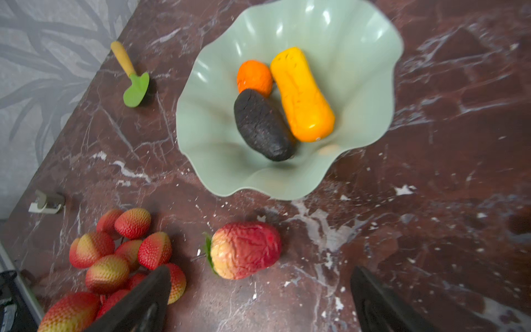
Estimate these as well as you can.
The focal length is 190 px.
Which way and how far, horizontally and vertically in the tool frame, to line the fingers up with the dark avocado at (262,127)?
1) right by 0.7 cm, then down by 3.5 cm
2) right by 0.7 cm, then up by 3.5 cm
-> 2
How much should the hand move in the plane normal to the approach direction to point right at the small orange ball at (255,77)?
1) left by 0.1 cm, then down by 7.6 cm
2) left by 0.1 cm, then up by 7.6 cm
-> 2
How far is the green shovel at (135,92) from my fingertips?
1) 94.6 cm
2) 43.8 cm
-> 2
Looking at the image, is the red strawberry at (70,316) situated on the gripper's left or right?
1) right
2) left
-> 2
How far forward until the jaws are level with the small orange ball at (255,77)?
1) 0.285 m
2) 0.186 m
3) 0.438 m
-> 2
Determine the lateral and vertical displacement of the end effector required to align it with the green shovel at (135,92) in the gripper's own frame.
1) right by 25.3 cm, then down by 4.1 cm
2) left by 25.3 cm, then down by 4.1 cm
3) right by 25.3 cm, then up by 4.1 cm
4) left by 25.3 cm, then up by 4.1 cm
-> 4
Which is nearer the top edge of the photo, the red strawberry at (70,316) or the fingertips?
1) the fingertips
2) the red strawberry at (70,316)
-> 1
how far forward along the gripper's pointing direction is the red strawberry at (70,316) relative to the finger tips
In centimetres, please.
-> 2.2 cm
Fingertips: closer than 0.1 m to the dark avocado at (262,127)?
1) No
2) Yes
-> 1
